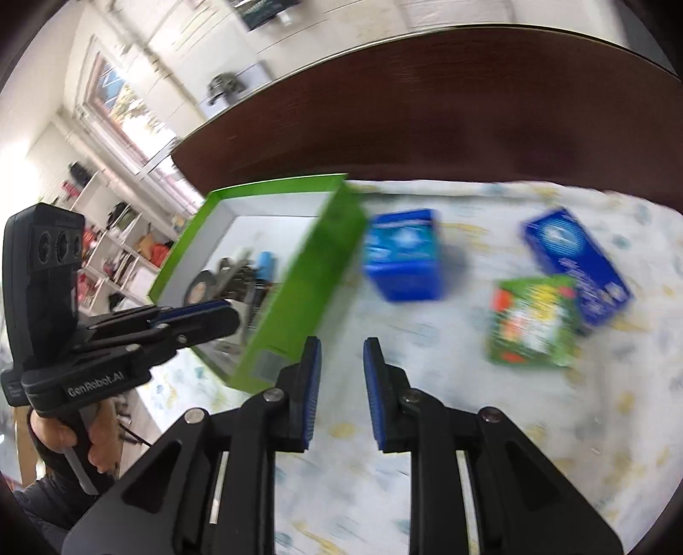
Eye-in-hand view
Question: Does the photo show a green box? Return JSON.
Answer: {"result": true}

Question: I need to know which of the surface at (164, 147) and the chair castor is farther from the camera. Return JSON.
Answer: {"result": null}

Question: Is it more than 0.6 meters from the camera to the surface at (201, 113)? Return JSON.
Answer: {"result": true}

